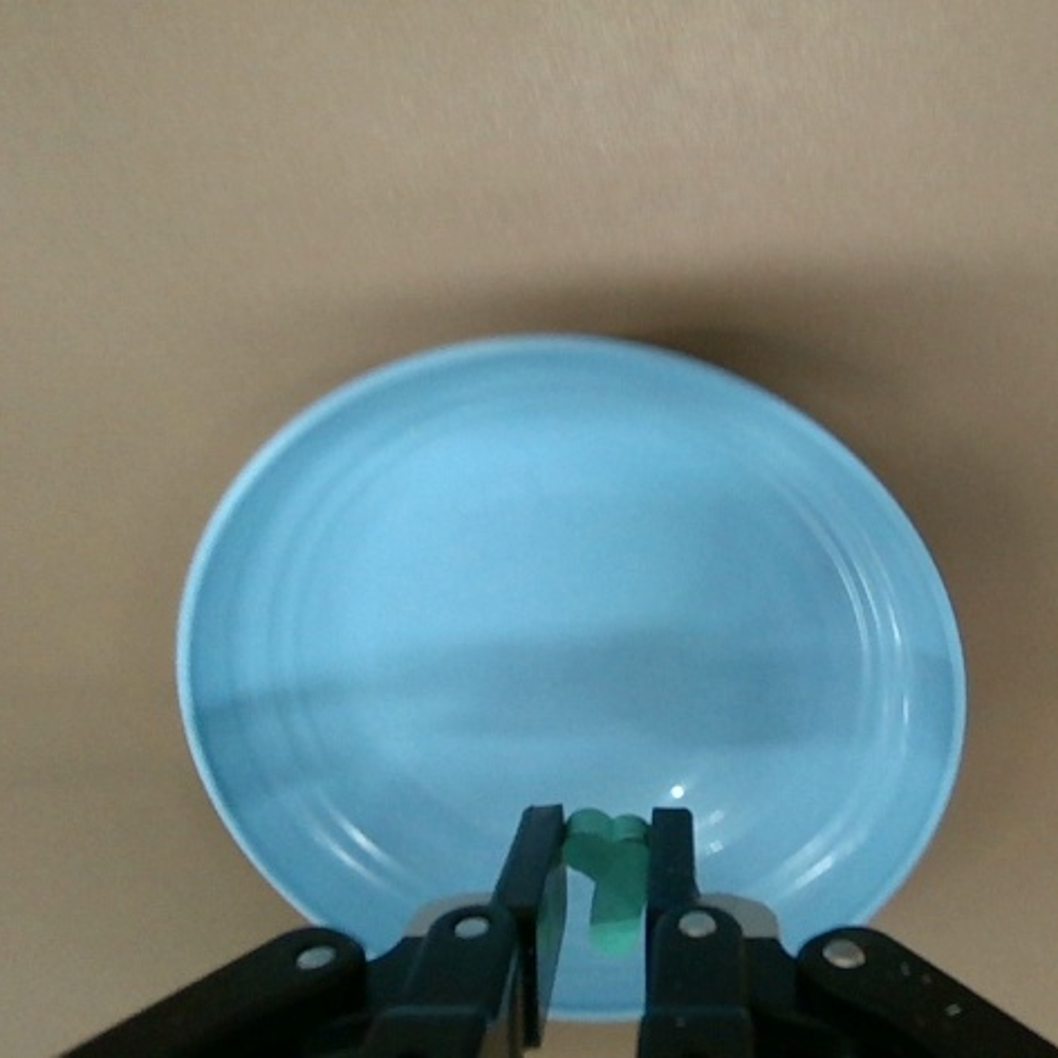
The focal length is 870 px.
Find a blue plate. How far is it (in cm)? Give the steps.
Location: (530, 570)
Edges: (177, 646), (955, 637)
Size in pixels = √((955 - 177)² + (646 - 637)²) = 778 px
Physical size ≈ 18.8 cm
Distance = focal length × physical size / size in pixels = 870 × 18.8 / 778 = 21.0 cm
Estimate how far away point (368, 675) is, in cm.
23.6
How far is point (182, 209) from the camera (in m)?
0.202
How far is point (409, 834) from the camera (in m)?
0.251
